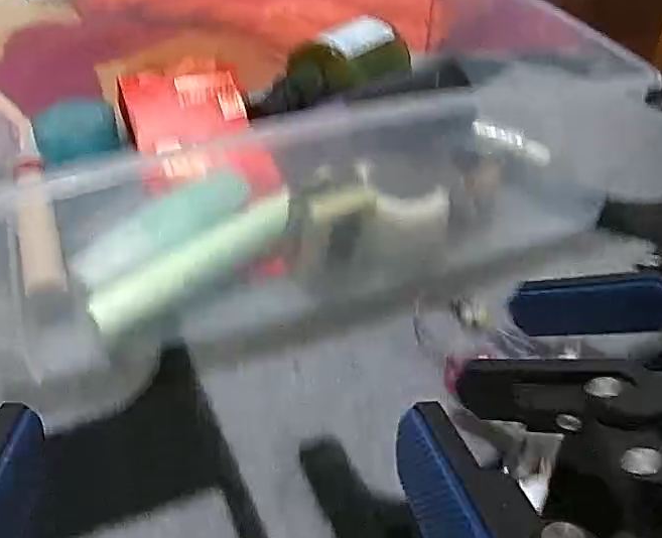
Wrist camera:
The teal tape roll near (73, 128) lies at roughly 25.1 cm from the camera.
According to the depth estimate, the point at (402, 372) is 19.3 cm from the camera.
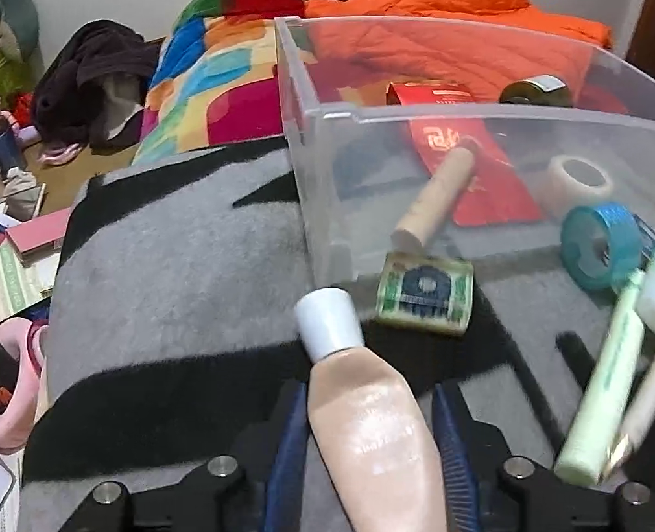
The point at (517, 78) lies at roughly 26.1 cm from the camera.
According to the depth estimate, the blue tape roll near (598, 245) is 13.7 cm from the camera.
